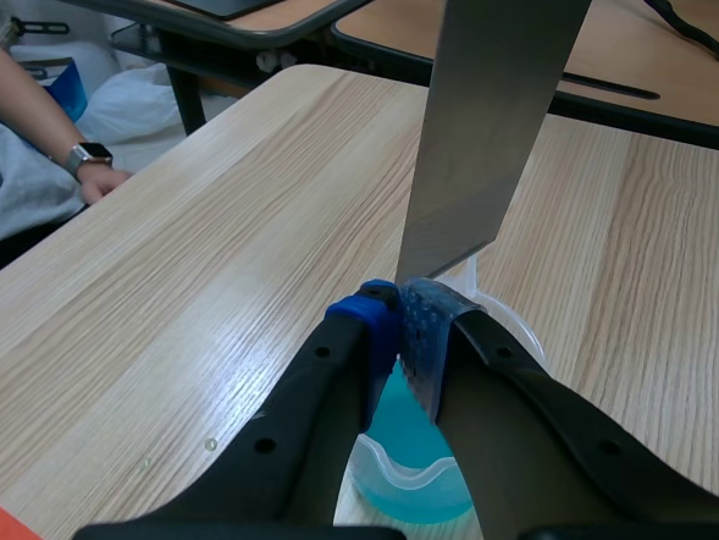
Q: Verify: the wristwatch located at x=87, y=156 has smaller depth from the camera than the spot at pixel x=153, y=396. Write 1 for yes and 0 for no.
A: 0
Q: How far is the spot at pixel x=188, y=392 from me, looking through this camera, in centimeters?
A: Its depth is about 28 centimeters.
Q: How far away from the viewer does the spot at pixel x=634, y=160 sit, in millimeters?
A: Around 448 millimeters.
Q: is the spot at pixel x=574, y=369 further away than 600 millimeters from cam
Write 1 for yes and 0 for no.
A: 0
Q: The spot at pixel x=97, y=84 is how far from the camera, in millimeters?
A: Looks like 1871 millimeters.
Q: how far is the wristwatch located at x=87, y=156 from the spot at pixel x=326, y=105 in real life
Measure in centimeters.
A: That's roughly 39 centimeters.
